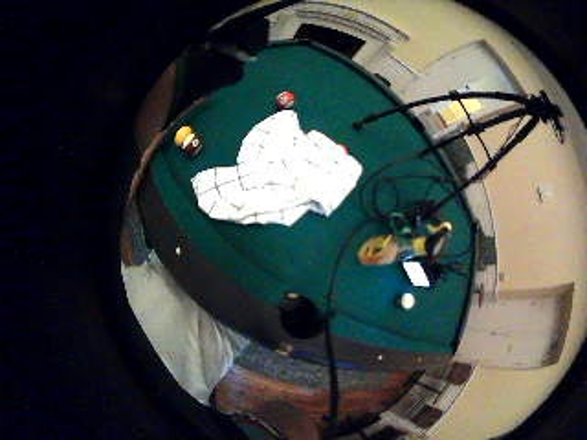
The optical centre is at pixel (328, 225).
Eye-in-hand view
### Out of the spot at pixel (371, 215) and the spot at pixel (371, 145), which one is the farther away?
the spot at pixel (371, 145)

### Out of the spot at pixel (351, 334) and the spot at pixel (454, 222), which one is the farther away?
the spot at pixel (454, 222)

### Out of the spot at pixel (235, 197) and the spot at pixel (362, 219), which one is the farther away?
the spot at pixel (362, 219)

### In this picture, how far from the camera is the spot at pixel (373, 230)? Roughly is fine. Spell it out.
four hundred ten millimetres

### From the spot at pixel (371, 215), how far is the spot at pixel (371, 145)? Roughly is fine. Spell it out.
two hundred ninety-one millimetres

